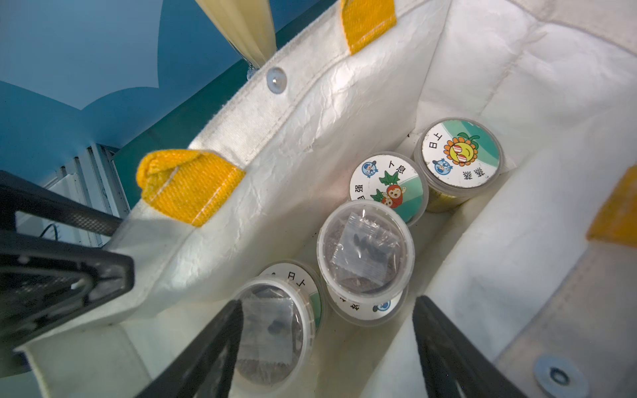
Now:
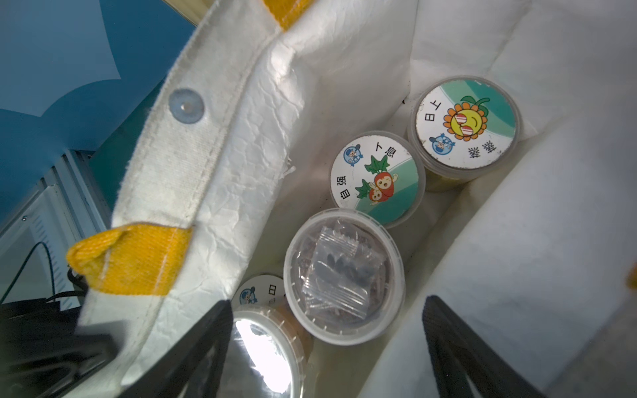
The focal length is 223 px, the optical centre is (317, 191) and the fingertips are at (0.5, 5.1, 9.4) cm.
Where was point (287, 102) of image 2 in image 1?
[332, 108]
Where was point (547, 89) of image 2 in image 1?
[520, 133]
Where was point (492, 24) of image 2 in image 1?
[484, 80]
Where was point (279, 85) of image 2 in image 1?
[334, 94]
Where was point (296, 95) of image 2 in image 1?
[340, 106]
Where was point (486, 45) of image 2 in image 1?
[478, 96]
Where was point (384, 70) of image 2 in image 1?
[401, 107]
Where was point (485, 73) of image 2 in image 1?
[476, 117]
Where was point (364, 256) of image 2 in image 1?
[384, 237]
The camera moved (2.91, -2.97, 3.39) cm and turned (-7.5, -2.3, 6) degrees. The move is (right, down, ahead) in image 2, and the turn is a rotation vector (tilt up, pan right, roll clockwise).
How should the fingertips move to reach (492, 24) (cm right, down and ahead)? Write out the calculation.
Match in image 1: (484, 80)
Lens distortion: small
With the camera's turn undone = (484, 80) rotated by (7.5, 2.3, -6) degrees = (498, 16)
Disparity in y = 16 − 24 = -8 px, too small to triangulate
Depth ≈ 13.6 cm
Right of the camera ≈ 10.7 cm
Down from the camera ≈ -9.5 cm
Offset = (right, down, depth) − fingertips = (10.7, -9.5, 13.6) − (0.5, 5.1, 9.4) = (10.2, -14.6, 4.2) cm
Would the fingertips close on that exact spot? no
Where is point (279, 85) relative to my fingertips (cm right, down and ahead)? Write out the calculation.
Match in image 1: (334, 94)
Lens distortion: small
With the camera's turn undone = (334, 94) rotated by (7.5, 2.3, -6) degrees = (332, 55)
Disparity in x = 332 − 279 = 53 px
Pixels from centre = 332 − 317 = 15 px
Depth = (focal length × move right − pixels from centre × move ahead) ÷ disparity = (223 × 2.91 − 15 × 3.39) ÷ 53 = (648.93 − 50.85) ÷ 53 = 598.08 ÷ 53 = 11.3 cm
Right of the camera ≈ -1.9 cm
Down from the camera ≈ -5.0 cm
Offset = (right, down, depth) − fingertips = (-1.9, -5.0, 11.3) − (0.5, 5.1, 9.4) = (-2.4, -10.1, 1.9) cm
Would the fingertips close on that exact spot? no
